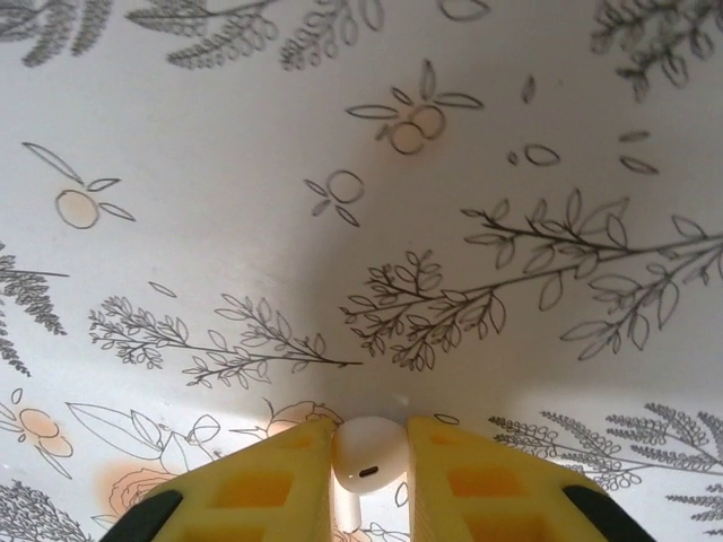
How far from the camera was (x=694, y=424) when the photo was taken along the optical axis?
0.272 ft

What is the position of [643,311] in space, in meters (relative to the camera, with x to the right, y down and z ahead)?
(0.047, 0.007, 0.074)

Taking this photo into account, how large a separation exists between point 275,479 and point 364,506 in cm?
4.6

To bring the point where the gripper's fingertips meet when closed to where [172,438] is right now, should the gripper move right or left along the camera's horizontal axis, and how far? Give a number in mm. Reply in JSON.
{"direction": "left", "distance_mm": 49}

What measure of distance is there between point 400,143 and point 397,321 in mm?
33

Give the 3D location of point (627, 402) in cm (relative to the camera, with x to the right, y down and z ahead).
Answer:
(5.0, 2.5, 8.3)

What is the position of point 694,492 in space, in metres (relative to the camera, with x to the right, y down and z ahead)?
(0.068, 0.046, 0.090)

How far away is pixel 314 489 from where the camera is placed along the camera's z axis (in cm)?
6.5

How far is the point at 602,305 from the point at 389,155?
0.045m

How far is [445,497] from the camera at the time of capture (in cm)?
6.3

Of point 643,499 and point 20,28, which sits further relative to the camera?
point 643,499

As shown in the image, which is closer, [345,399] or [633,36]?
[633,36]

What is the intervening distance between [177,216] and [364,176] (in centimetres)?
3.5

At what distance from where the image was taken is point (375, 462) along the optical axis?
92 mm

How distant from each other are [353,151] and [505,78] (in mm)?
25

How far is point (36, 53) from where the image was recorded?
7.1cm

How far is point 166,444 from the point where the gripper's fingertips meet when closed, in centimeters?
5.4

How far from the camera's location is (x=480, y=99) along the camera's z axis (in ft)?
0.210

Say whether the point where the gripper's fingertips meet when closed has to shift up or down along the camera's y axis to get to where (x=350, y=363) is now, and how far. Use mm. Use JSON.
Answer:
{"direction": "up", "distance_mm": 17}

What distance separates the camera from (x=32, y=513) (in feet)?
0.438

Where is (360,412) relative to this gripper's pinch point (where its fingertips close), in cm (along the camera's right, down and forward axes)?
(-0.2, -0.5, 0.1)

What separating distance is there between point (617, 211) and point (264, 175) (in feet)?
0.186

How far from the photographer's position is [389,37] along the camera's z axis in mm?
62

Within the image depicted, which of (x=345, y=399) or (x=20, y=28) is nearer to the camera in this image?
(x=20, y=28)

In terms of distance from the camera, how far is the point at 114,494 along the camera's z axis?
0.123 m
